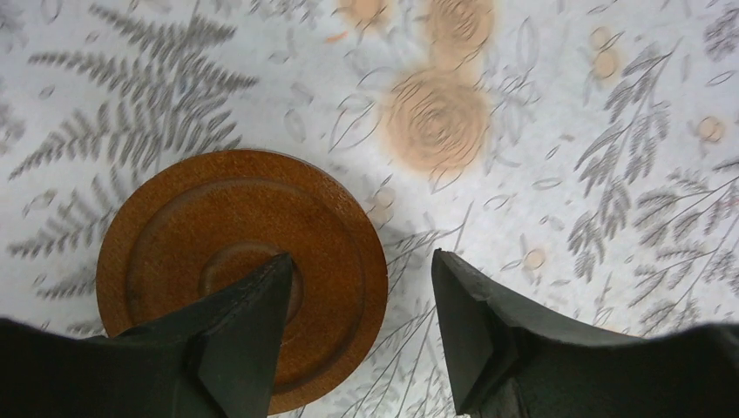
Say how far the spot at column 555, row 169 is from the spot at column 589, row 122. (in centimetres)
approx. 2.5 centimeters
distance camera the spot at column 521, row 57
(in centimetres)
approx. 15.4 centimeters
camera to the spot at column 376, row 330 distance pls
(in centimetres)
approx. 15.7 centimeters
Ranking the spot at column 555, row 169 and the spot at column 229, row 354 by distance from the camera, which comes out farther?
the spot at column 555, row 169
please estimate depth for the spot at column 428, row 110
(in centimetres)
approx. 15.3 centimeters
Find the distance between the spot at column 587, row 240 and the camera. (in centimetres)
approx. 17.3 centimeters
How far from the camera would you say the spot at column 589, row 122 is (centimetres)?
approx. 16.3 centimeters
